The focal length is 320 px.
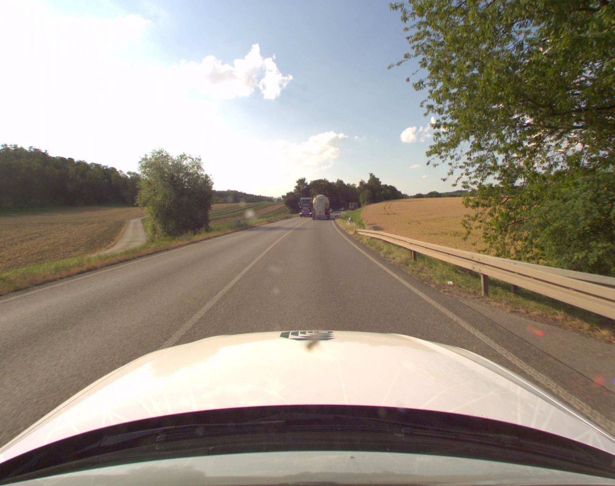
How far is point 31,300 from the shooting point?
227 inches

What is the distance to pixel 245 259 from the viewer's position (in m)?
10.2

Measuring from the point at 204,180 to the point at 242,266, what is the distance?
995 inches

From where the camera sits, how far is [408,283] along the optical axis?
22.8 ft

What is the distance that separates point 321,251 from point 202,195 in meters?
21.2

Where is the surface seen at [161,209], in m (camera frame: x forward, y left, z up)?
(28.54, 13.06, 3.02)

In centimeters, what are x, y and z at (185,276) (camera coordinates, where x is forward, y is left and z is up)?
(767, 287, -76)

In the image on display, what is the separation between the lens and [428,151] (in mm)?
12121

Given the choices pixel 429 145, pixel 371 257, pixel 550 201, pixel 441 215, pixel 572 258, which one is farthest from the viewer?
pixel 441 215

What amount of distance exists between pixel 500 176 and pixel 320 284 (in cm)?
847

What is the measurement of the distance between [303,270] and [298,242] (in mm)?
7308

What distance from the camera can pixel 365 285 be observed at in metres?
6.71

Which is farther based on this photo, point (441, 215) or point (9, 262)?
point (441, 215)

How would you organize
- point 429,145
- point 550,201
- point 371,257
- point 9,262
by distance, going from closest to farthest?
point 550,201, point 371,257, point 429,145, point 9,262

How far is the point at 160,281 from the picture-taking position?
7.27 meters

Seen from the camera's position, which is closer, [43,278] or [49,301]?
[49,301]

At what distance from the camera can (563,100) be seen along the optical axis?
6148 mm

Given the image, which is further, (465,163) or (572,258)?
(465,163)

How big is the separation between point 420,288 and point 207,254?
770 centimetres

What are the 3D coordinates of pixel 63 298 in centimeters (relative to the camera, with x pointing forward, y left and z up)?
(583, 435, -97)

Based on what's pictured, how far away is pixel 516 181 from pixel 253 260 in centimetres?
924

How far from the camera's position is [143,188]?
30.0 m

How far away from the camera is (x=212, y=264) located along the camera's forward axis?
9.54 m
